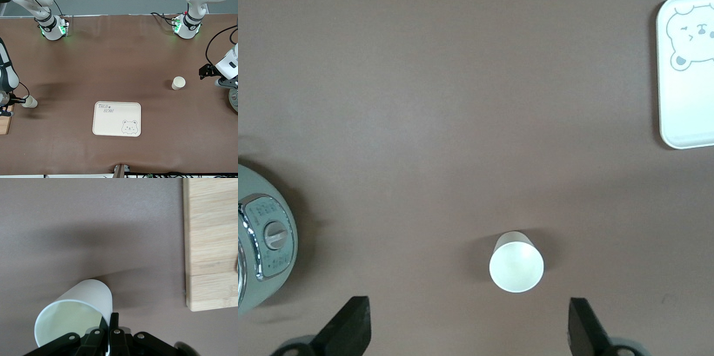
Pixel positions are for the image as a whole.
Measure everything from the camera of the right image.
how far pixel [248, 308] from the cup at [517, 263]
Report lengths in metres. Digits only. 0.385
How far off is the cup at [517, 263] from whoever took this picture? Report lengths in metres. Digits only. 0.464
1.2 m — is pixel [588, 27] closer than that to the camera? Yes
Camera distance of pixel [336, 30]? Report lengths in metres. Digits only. 0.518
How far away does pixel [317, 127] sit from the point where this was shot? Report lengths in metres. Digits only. 0.542
